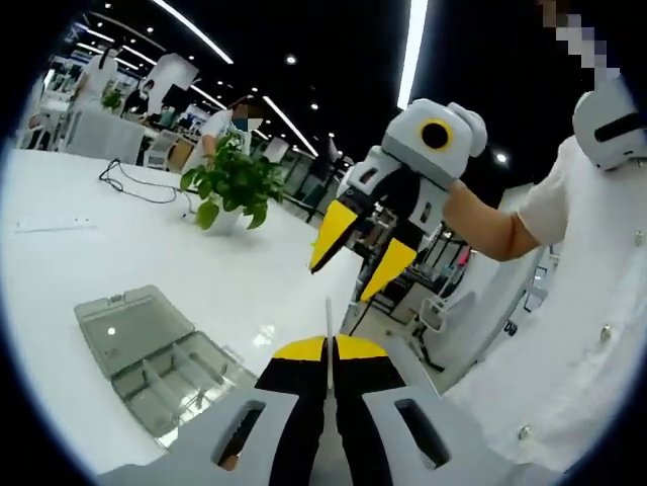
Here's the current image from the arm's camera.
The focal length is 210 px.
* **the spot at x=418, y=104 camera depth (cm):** 13
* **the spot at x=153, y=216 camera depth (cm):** 47
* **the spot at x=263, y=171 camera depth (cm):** 62
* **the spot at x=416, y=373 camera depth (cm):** 24
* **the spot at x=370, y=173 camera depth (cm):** 17
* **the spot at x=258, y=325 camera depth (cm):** 38
